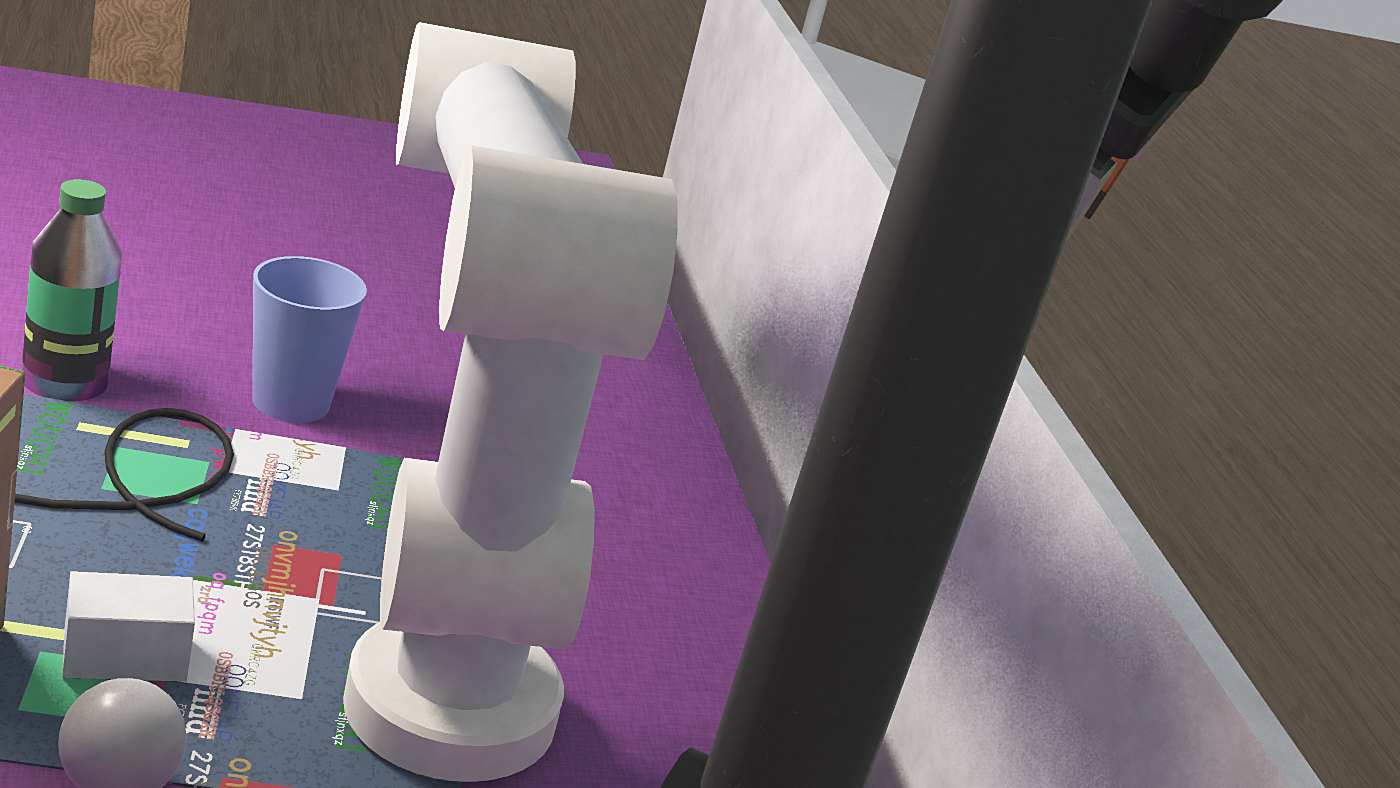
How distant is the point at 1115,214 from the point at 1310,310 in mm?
486

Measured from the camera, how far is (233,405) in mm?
1437

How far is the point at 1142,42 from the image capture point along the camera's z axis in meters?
1.001

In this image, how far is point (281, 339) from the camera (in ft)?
4.575

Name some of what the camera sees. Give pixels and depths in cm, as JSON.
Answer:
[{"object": "cup", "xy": [301, 334], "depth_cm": 139.0}]

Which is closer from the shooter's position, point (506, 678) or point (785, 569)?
point (785, 569)

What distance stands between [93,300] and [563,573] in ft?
1.547

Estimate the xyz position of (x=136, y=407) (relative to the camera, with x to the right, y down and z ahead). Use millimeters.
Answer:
(-411, 10, 1403)

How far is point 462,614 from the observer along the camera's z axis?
1.088m

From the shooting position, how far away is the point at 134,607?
3.702 feet

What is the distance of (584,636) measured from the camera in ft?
4.230

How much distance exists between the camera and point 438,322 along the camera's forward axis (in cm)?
163.0

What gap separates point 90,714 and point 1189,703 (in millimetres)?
575

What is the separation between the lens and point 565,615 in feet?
3.595

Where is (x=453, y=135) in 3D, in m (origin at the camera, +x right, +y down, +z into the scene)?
(-0.154, -0.162, 1.204)

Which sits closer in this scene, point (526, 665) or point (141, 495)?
point (526, 665)

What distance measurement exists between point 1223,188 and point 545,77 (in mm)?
3632

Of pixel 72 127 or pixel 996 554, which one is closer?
pixel 996 554
